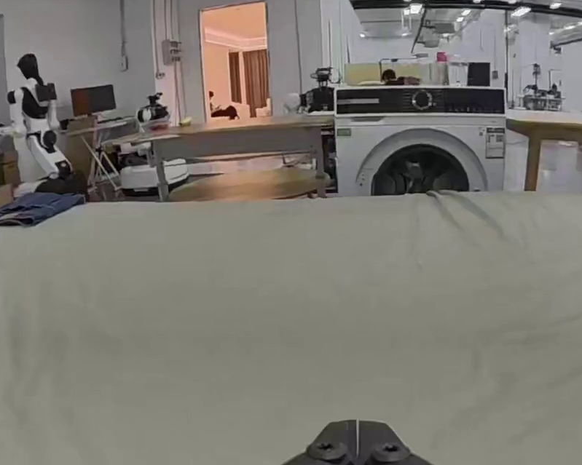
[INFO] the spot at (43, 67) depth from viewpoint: 460 centimetres
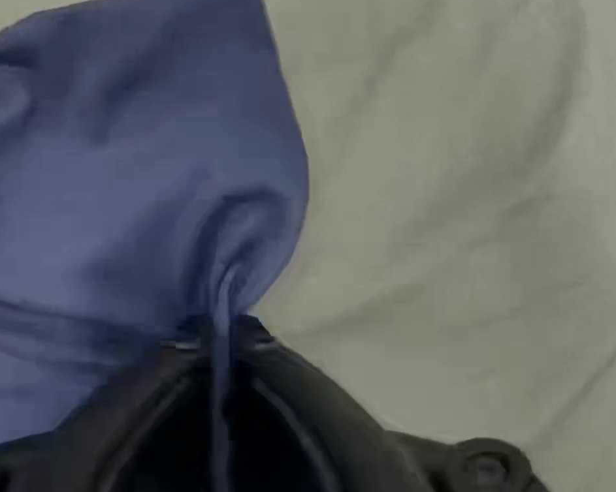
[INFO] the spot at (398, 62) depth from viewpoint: 15 centimetres
